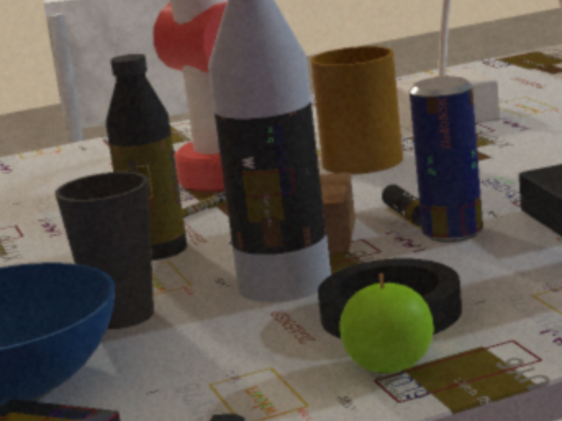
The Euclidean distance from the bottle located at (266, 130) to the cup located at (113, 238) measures 0.14 m.
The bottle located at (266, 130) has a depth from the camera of 1.01 m.
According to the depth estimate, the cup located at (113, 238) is 1.01 m from the camera.
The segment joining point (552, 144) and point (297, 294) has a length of 0.43 m.
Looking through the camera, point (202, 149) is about 1.36 m away.
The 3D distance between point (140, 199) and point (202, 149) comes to 0.35 m.
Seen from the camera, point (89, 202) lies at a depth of 1.00 m.
